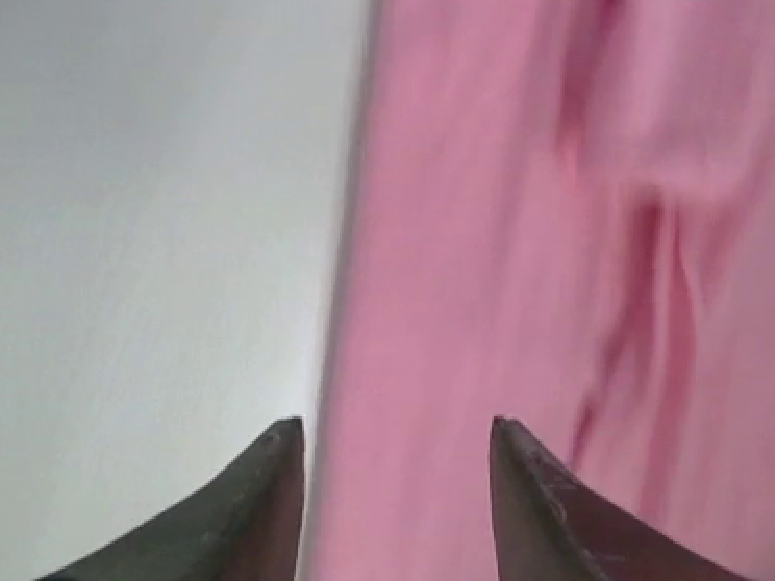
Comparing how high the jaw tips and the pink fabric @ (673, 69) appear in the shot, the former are lower.
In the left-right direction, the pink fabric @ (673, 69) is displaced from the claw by 9 cm right.
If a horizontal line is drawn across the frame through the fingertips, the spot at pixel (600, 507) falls below it.
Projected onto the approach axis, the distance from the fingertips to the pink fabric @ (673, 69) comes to 14 cm.
